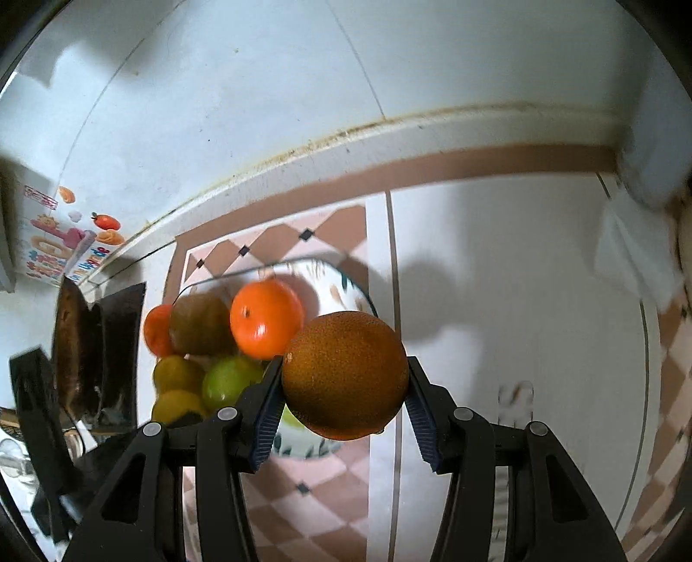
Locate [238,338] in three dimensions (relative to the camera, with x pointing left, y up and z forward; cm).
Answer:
(8.2, -3.4, 19.5)

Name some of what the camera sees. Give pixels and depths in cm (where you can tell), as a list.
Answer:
- white counter (498, 303): 17.4 cm
- tiled wall (303, 87): 16.5 cm
- plate (342, 281): 19.8 cm
- white cloth (636, 255)

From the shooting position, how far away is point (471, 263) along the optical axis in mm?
189

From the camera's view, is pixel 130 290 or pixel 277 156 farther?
pixel 130 290

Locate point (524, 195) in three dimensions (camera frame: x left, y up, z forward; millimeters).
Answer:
(-156, 85, 182)

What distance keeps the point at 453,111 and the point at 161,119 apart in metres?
0.27

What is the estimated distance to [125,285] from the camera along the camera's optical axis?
0.43 meters

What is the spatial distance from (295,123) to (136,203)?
264 mm

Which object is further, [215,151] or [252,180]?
[252,180]

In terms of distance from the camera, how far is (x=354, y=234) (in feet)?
0.77

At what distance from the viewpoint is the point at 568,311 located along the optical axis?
0.15 meters

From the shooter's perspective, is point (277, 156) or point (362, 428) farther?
point (277, 156)

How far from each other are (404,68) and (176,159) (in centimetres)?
24.2

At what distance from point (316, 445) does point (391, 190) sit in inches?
8.84

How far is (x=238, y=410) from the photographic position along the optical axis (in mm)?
77

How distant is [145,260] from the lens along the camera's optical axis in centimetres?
40.7

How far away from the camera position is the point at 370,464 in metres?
0.18

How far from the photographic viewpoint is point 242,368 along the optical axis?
0.19 meters
